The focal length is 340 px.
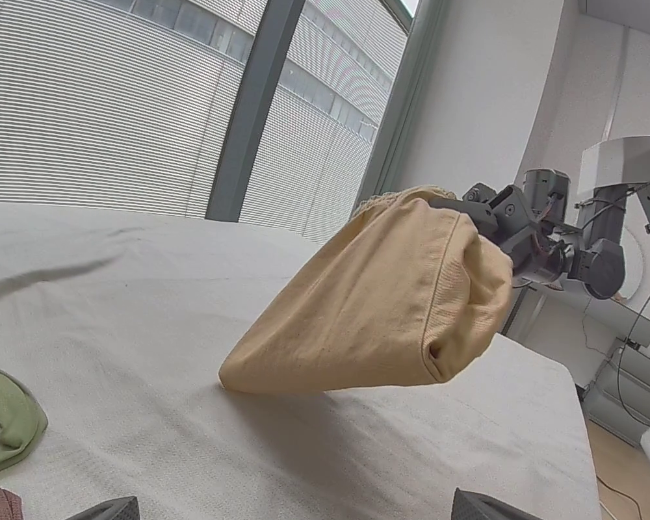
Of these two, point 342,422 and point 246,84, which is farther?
point 246,84

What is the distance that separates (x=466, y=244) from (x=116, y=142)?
1274mm

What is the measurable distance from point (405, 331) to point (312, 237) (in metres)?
1.896

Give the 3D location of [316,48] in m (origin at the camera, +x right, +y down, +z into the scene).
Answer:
(-0.024, -1.078, 1.615)

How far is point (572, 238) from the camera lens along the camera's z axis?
14.23 inches

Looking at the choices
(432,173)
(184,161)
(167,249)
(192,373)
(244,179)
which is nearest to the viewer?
(192,373)

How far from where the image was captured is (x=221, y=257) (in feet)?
2.738

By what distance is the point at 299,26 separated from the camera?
4.911 feet

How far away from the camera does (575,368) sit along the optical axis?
2.172 m

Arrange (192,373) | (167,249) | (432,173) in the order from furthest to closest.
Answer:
(432,173) → (167,249) → (192,373)

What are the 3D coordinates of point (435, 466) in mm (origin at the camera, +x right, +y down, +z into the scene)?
(127, 220, 317)

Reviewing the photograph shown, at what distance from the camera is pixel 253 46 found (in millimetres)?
1427

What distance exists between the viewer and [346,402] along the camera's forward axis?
1.277 feet

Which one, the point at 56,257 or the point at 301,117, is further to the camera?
the point at 301,117

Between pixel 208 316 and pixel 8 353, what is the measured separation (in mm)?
281

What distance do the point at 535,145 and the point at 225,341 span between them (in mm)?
2390

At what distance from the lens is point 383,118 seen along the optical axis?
2091 millimetres

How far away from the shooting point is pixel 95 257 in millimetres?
549

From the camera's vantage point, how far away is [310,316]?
0.896 feet

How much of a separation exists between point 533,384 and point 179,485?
813 mm

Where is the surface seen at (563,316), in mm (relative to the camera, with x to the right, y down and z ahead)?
(1804, 342, 2236)

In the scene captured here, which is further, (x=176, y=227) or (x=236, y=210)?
(x=236, y=210)

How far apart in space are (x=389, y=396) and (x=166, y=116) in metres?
1.296
